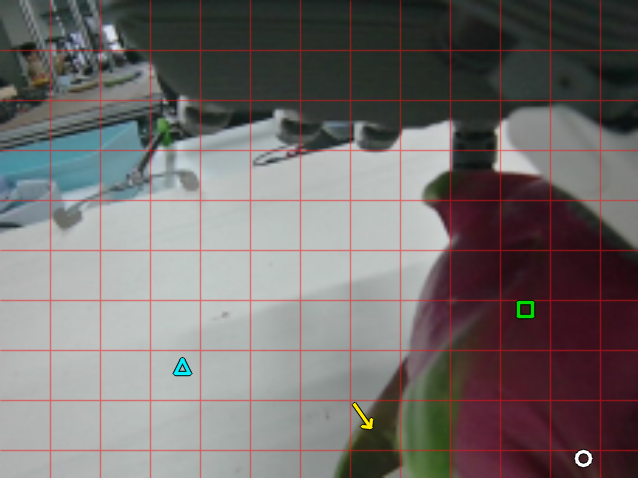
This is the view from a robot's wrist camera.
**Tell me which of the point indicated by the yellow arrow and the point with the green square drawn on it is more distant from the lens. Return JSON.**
{"estimate": "point indicated by the yellow arrow"}

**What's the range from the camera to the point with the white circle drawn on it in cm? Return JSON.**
{"estimate_cm": 9.5}

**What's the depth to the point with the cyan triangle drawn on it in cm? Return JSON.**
{"estimate_cm": 29.5}

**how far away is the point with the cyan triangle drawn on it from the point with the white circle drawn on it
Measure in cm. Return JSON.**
{"estimate_cm": 23.7}

